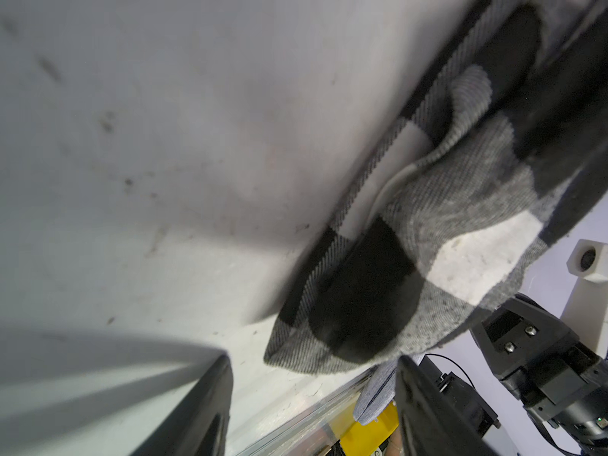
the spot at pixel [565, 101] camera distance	58 mm
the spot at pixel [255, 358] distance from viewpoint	114 mm
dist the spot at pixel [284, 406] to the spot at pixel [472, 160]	198 mm
